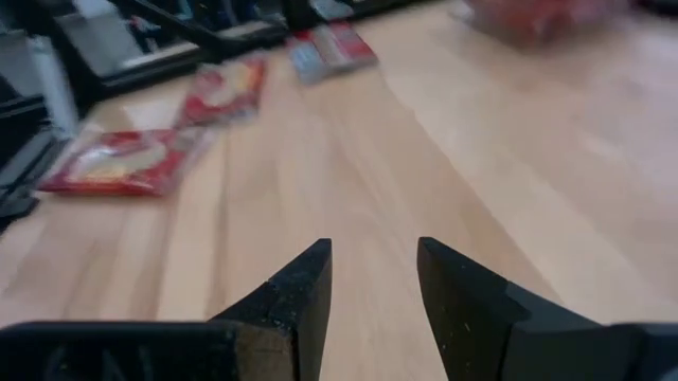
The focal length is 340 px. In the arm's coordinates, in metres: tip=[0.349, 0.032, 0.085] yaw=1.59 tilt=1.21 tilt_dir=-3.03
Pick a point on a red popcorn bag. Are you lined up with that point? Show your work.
Red popcorn bag: at (130, 163)
Going straight down, the gripper lands at: (408, 365)
Gap right in the picture ~ -0.249 m
Gap up in the picture ~ 0.208 m
Picture right, in the arm's axes = (cos(yaw), sin(yaw)) = (cos(1.59), sin(1.59)) = (-0.019, 1.000)
Picture up, in the arm's axes = (-sin(yaw), cos(yaw)) = (-1.000, -0.019)
Move = gap right * picture right + gap up * picture up = -0.249 * (-0.019, 1.000) + 0.208 * (-1.000, -0.019) = (-0.203, -0.253) m
Goal = tip + move = (0.349, 0.032) + (-0.203, -0.253) = (0.146, -0.221) m
Distance to move = sqrt((-0.203)**2 + (-0.253)**2) = 0.324 m
Lined up (within 0.02 m)? 0.324 >= 0.02, so no
